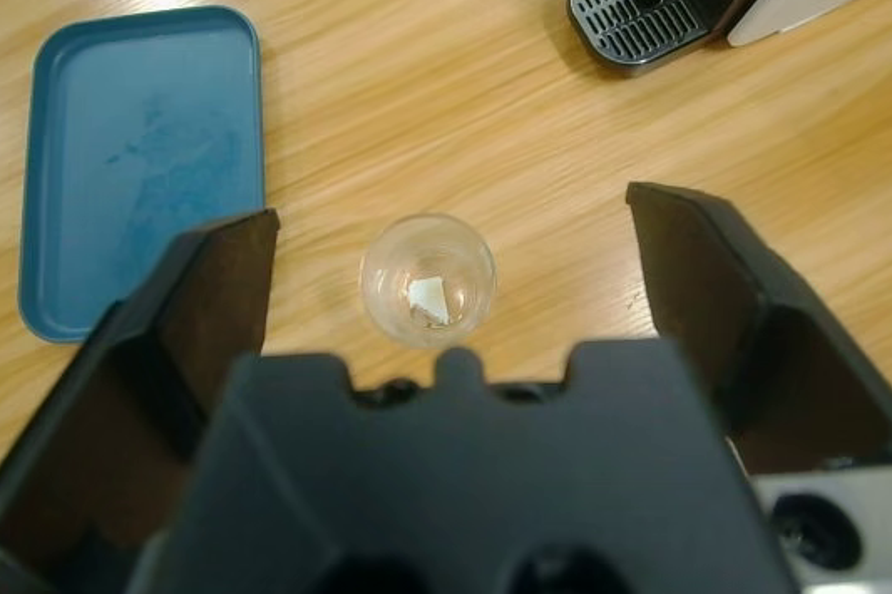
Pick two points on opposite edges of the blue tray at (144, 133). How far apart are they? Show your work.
Real size ~ 17.1 cm
Edges: (27, 174), (261, 174)
Size in the image = 261 - 27 = 234 px
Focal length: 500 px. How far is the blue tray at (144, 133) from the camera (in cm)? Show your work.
Depth = focal length * real size / size in the image = 500 * 17.1 / 234 = 36.5 cm
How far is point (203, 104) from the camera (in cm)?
36.9
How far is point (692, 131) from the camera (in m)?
0.350
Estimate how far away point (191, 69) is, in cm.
37.5
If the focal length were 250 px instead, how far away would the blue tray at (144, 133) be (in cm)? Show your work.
Depth = focal length * real size / size in the image = 250 * 17.1 / 234 = 18.3 cm
